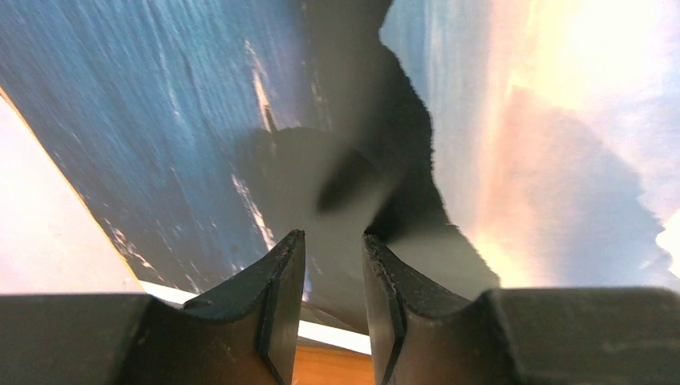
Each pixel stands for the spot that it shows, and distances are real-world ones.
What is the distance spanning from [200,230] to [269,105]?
101mm

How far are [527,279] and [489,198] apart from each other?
0.040 metres

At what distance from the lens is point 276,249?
4.61 inches

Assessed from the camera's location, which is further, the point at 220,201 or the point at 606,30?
the point at 220,201

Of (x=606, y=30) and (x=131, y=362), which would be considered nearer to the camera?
(x=131, y=362)

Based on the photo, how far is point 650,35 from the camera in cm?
7.6

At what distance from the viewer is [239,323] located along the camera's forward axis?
2.07 inches

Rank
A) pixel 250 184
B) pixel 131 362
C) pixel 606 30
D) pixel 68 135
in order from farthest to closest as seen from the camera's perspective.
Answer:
pixel 68 135 → pixel 250 184 → pixel 606 30 → pixel 131 362

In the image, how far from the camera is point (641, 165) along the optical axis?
9.1cm

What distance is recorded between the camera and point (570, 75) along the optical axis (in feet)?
0.280

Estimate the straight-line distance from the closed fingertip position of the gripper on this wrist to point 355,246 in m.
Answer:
0.012

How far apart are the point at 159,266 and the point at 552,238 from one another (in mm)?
237

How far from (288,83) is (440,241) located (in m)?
0.081

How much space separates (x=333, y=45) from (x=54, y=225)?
29.1 cm

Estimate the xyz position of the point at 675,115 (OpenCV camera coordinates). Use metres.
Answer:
(0.081, -0.019, 0.082)

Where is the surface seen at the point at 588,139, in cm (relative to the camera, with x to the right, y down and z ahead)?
(6.7, -1.5, 9.3)

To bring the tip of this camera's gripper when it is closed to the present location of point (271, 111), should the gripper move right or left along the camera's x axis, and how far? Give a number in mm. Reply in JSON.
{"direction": "left", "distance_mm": 23}

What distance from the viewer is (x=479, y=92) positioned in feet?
0.314

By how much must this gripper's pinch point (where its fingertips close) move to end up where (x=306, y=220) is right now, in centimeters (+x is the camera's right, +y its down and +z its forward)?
(-1.2, -0.6, 0.6)

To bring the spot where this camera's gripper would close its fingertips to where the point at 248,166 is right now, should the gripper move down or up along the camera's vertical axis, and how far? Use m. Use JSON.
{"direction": "up", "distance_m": 0.030}

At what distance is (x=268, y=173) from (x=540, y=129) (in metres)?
0.101

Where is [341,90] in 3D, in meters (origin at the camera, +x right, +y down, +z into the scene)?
(0.001, -0.034, 0.111)

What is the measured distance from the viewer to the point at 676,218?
0.316 feet

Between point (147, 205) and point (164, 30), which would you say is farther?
point (147, 205)

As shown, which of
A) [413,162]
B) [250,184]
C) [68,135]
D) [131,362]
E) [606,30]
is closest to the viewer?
[131,362]

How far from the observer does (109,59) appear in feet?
0.466

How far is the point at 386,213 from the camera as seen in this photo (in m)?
0.135
